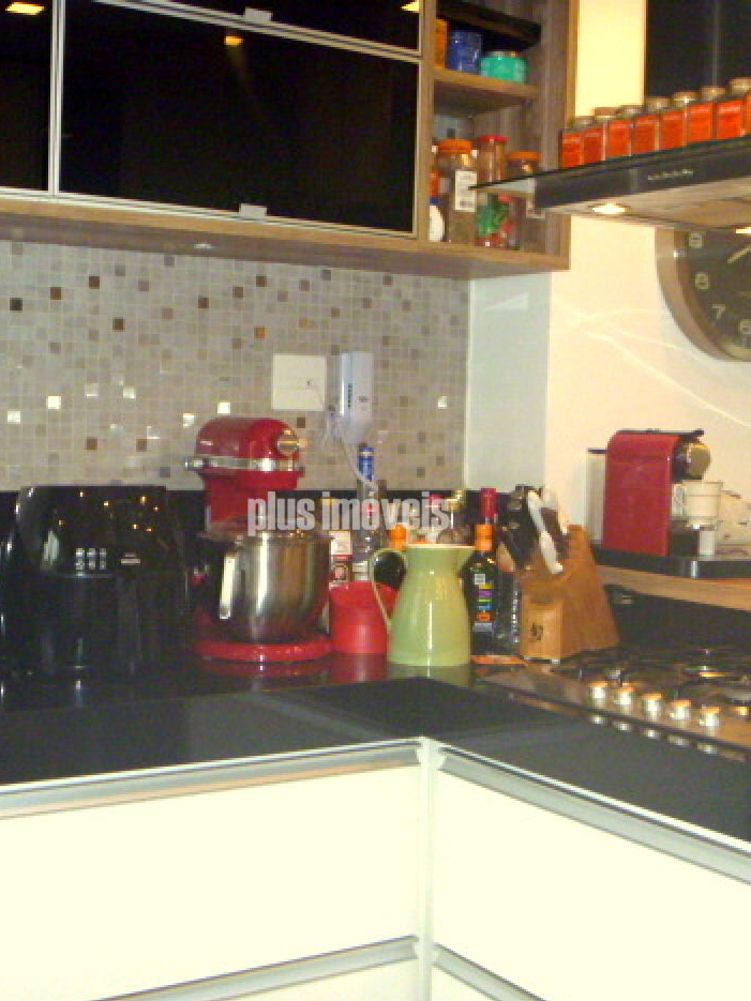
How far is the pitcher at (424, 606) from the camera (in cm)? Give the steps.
Endpoints: (430, 543), (428, 670)
Actual span ≈ 22.4 cm
Apparent span = √((430 - 428)² + (670 - 543)²) = 127 px
Focal length ≈ 1390 px
Depth = focal length × actual span / apparent span = 1390 × 22.4 / 127 = 245.2 cm
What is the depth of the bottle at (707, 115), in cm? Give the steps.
Endpoints: (708, 86), (700, 142)
Actual span ≈ 7.8 cm
Apparent span = √((708 - 700)² + (142 - 86)²) = 57 px
Depth = focal length × actual span / apparent span = 1390 × 7.8 / 57 = 190.2 cm
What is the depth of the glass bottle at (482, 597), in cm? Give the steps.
Endpoints: (482, 523), (482, 656)
Actual span ≈ 24.7 cm
Apparent span = 656 - 523 = 133 px
Depth = focal length × actual span / apparent span = 1390 × 24.7 / 133 = 258.1 cm
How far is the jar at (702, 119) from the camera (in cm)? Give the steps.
Endpoints: (707, 86), (698, 142)
Actual span ≈ 7.9 cm
Apparent span = √((707 - 698)² + (142 - 86)²) = 57 px
Depth = focal length × actual span / apparent span = 1390 × 7.9 / 57 = 192.6 cm
